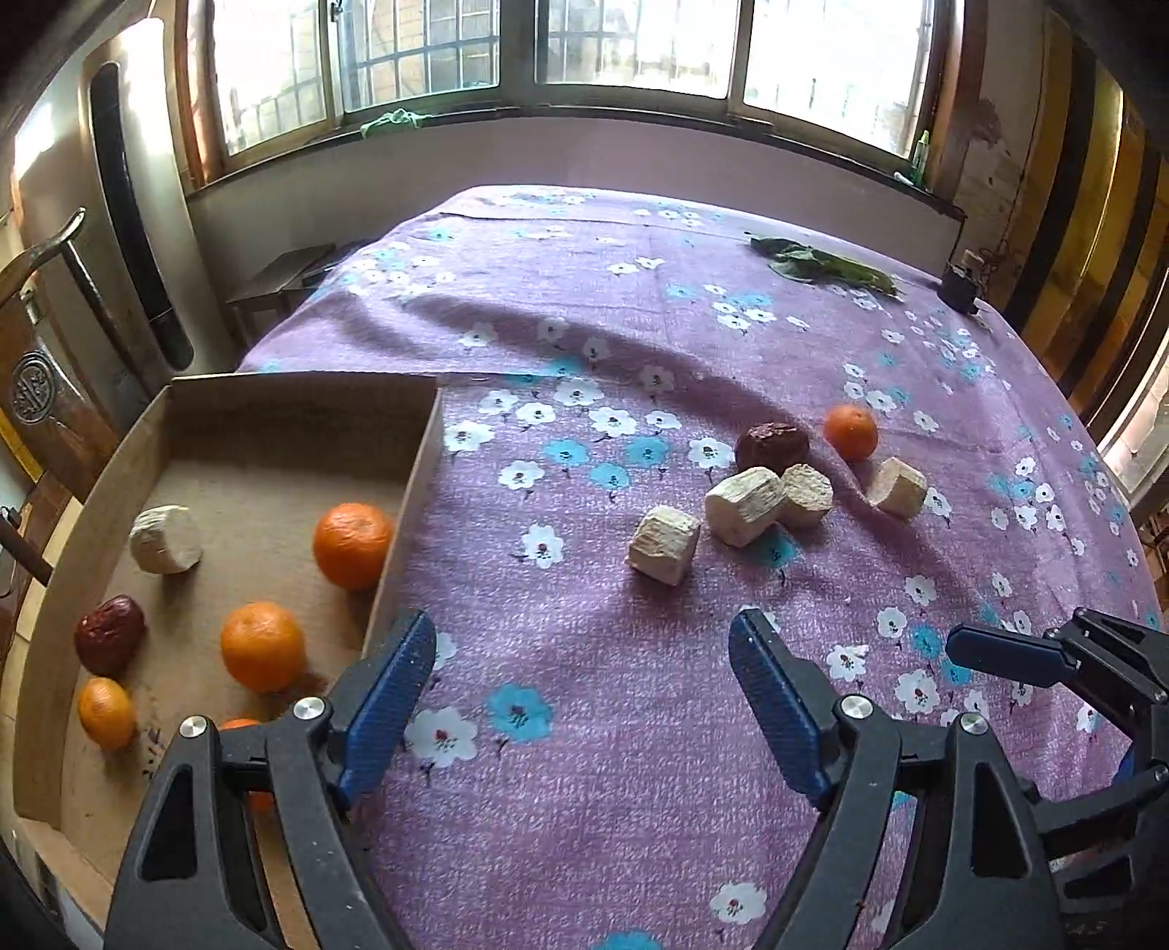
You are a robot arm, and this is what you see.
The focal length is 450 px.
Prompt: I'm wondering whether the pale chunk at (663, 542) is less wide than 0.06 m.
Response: yes

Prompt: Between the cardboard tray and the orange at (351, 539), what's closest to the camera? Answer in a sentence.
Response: That's the orange.

